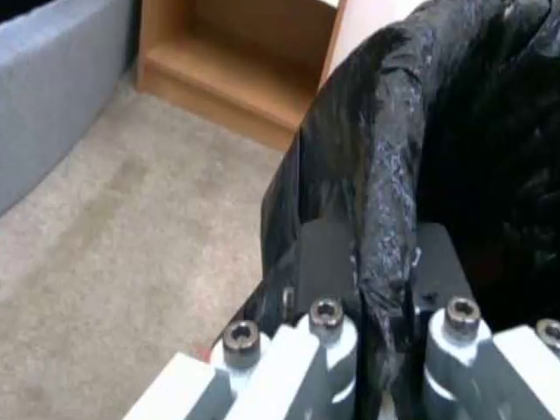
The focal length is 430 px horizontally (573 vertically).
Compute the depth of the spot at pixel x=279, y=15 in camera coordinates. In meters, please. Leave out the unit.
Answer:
1.162
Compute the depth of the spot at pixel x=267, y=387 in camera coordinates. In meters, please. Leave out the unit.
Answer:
0.071
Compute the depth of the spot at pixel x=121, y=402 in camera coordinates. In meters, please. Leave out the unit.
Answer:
0.519
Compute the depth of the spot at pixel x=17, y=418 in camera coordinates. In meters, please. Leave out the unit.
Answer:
0.479
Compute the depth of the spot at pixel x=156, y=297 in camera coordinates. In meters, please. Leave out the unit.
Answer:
0.632
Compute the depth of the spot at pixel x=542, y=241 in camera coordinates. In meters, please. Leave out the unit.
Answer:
0.207
